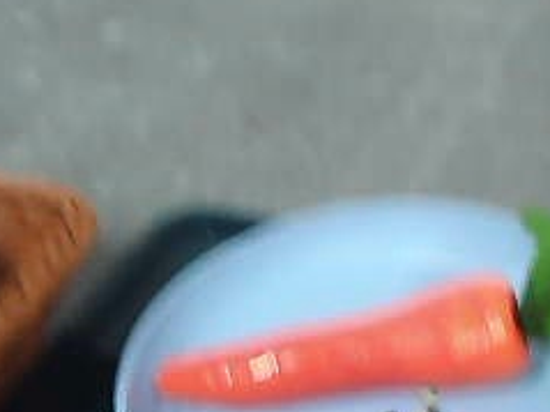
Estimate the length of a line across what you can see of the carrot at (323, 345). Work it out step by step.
Physical size: about 13.4 cm
Edge pixels: (164, 364), (519, 324)
Size in pixels = sqrt((519 - 164)^2 + (364 - 324)^2) = 357 px
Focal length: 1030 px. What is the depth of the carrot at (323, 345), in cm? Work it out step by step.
Distance from the camera = focal length * physical size / size in pixels = 1030 * 13.4 / 357 = 38.7 cm
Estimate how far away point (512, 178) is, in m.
0.520
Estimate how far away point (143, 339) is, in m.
0.398
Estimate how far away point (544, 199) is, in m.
0.504
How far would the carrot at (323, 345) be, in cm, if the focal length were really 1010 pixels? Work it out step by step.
Distance from the camera = focal length * physical size / size in pixels = 1010 * 13.4 / 357 = 37.9 cm
